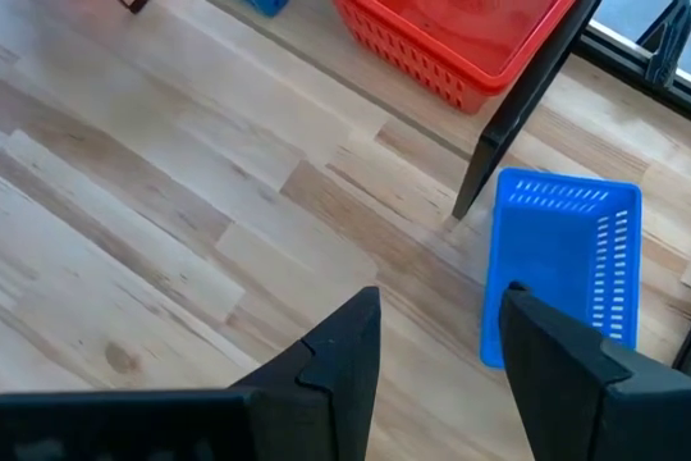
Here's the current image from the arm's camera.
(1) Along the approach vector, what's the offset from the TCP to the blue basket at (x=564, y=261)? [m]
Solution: Roughly 0.244 metres
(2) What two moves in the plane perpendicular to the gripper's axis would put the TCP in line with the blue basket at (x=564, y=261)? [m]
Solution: Right by 0.133 metres / down by 0.100 metres
